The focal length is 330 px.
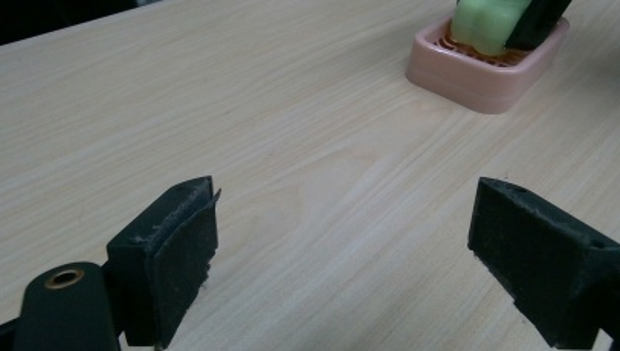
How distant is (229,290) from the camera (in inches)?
6.33

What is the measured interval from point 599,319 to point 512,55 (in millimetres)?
231

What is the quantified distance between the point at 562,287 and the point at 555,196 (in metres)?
0.155

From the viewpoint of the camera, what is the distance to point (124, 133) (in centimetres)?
23.8

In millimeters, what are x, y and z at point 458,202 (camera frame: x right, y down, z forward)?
(86, 15, 190)

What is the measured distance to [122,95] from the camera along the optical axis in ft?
0.881

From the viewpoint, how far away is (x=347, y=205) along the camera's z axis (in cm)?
19.2

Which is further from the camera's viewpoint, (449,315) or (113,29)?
(113,29)

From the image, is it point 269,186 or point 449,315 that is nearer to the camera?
point 449,315

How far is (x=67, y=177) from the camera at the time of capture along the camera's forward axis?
0.211m

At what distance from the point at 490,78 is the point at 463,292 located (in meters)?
0.149

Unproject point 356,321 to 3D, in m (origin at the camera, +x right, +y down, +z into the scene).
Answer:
(0.021, 0.066, 0.150)

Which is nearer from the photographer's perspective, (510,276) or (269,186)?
(510,276)

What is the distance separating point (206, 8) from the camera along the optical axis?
14.67 inches

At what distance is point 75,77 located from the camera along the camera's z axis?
288 mm

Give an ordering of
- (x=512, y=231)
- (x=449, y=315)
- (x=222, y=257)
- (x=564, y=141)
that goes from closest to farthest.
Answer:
(x=512, y=231) < (x=449, y=315) < (x=222, y=257) < (x=564, y=141)

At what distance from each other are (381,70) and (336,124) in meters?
0.080

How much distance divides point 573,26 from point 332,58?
25.0 cm

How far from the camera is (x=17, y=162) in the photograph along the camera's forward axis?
222mm

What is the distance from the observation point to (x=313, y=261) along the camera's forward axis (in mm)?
169

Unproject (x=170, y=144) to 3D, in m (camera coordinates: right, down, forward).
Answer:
(-0.096, -0.022, 0.229)

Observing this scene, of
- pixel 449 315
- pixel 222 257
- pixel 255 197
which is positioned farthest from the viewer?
pixel 255 197

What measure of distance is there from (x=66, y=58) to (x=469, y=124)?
1.168 feet
